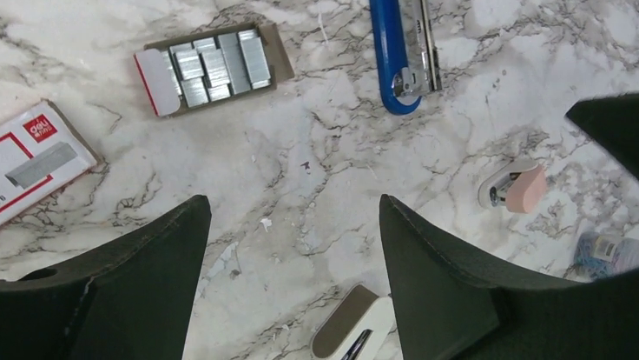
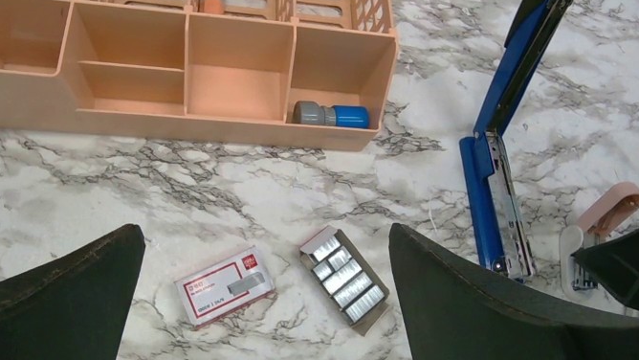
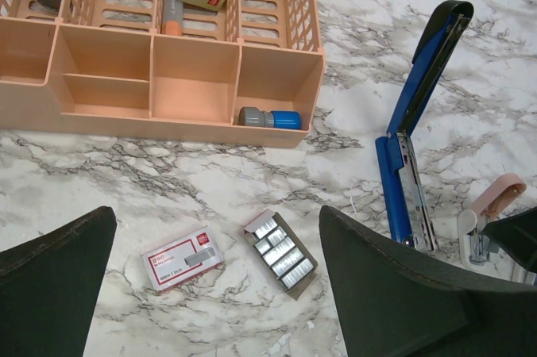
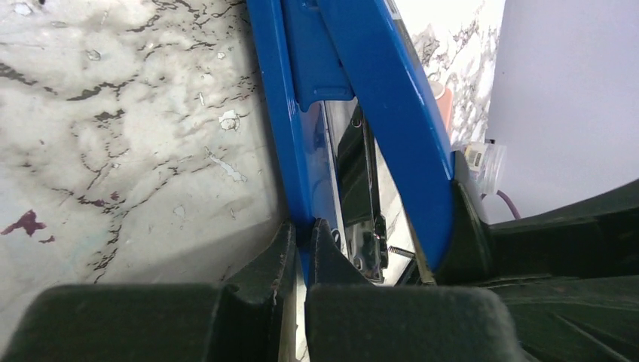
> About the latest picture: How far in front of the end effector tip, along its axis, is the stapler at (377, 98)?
1.5 centimetres
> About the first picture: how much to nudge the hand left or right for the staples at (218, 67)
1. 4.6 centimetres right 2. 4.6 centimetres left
2
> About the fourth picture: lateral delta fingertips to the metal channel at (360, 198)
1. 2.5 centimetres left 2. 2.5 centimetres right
2
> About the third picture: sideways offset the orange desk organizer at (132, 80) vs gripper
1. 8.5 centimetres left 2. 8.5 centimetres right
1
